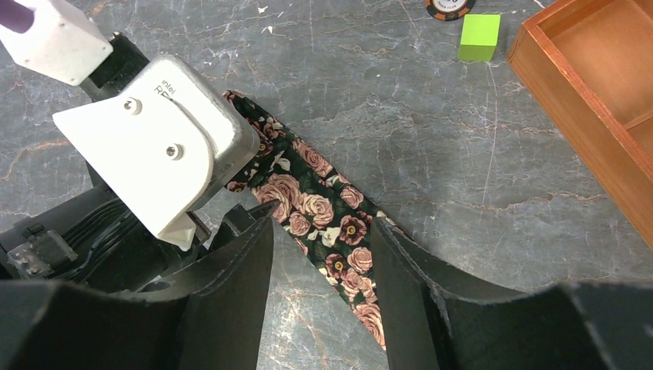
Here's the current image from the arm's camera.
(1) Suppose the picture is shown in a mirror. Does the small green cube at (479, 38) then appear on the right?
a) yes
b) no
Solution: b)
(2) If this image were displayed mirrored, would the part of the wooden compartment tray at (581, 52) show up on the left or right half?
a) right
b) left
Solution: b)
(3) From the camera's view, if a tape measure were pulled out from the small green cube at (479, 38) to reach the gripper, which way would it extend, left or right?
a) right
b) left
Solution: b)
